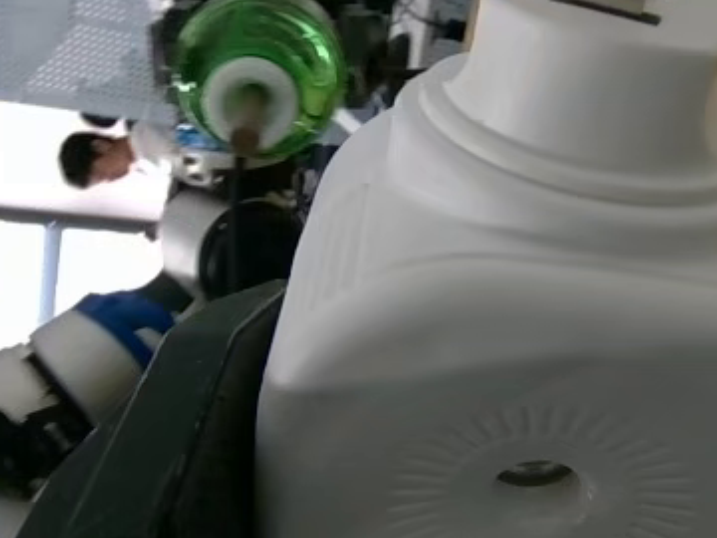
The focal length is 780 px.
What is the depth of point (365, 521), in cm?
7.6
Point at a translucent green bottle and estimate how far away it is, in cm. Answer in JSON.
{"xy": [257, 36], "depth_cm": 24.4}
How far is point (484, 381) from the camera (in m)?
0.067
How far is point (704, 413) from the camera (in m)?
0.069
